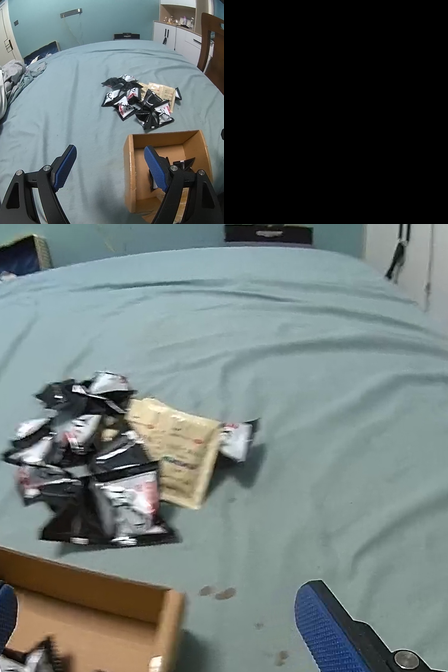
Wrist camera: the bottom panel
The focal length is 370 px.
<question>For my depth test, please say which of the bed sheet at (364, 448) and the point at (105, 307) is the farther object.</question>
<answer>The point at (105, 307)</answer>
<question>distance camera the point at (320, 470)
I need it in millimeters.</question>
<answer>336 millimeters</answer>
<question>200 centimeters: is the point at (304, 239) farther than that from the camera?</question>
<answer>No</answer>
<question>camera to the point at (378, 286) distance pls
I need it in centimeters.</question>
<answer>70 centimeters</answer>
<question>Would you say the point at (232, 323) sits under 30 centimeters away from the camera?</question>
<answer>No</answer>
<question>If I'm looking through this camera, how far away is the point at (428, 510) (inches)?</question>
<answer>12 inches</answer>
